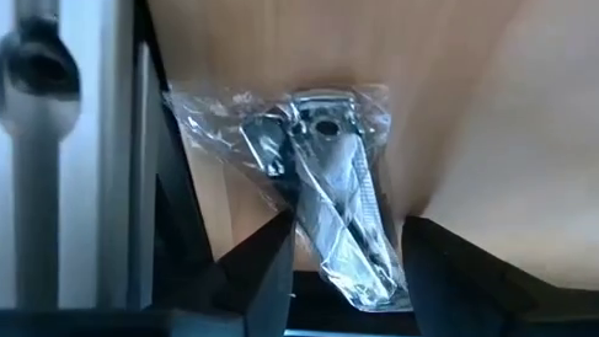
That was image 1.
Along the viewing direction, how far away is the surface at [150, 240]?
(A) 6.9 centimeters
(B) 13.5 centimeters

(A) 6.9 centimeters

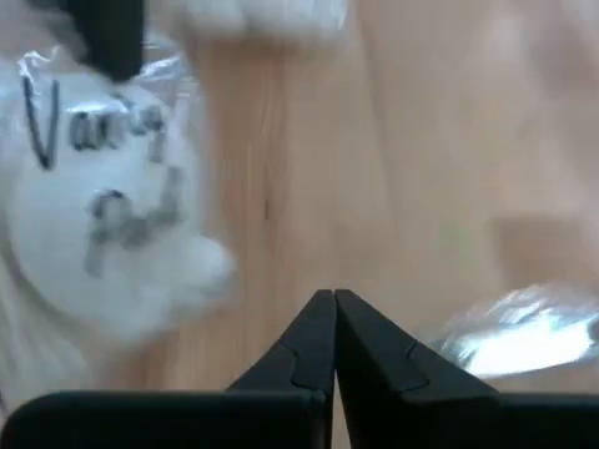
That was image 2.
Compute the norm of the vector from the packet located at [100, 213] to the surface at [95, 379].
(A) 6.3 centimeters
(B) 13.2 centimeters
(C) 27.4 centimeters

(A) 6.3 centimeters

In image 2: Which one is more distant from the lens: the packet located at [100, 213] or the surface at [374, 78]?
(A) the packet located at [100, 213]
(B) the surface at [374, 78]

(B) the surface at [374, 78]

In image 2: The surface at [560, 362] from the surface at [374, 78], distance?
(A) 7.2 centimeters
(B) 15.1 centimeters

(B) 15.1 centimeters

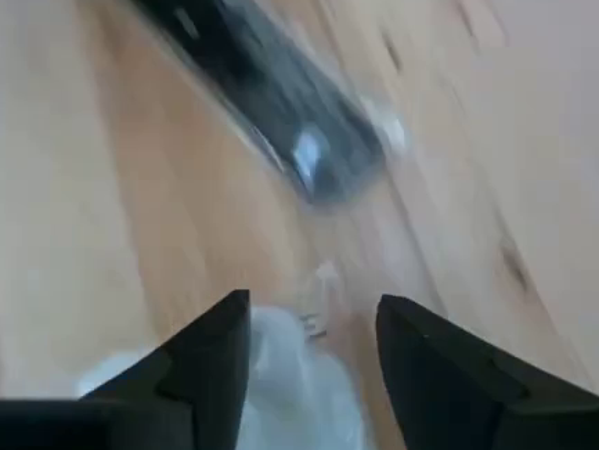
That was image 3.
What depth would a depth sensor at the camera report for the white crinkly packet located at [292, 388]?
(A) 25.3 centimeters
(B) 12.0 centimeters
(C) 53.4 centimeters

(B) 12.0 centimeters

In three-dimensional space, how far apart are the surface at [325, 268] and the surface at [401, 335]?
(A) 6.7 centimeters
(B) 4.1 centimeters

(B) 4.1 centimeters

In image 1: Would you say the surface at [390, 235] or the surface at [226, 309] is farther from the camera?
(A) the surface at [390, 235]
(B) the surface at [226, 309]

(A) the surface at [390, 235]

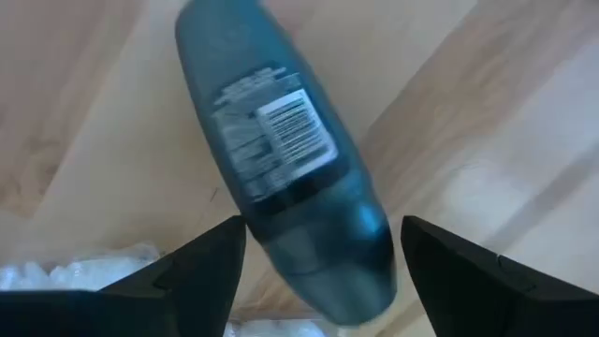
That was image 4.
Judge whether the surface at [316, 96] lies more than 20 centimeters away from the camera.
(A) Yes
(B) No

(B) No

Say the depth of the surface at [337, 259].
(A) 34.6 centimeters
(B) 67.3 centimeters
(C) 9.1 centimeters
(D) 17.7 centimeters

(C) 9.1 centimeters

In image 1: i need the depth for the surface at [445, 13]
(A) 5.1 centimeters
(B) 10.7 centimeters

(A) 5.1 centimeters

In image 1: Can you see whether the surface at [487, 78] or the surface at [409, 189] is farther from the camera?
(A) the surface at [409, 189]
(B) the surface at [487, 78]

(A) the surface at [409, 189]

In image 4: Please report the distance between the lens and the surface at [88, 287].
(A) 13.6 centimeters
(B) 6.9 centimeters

(A) 13.6 centimeters

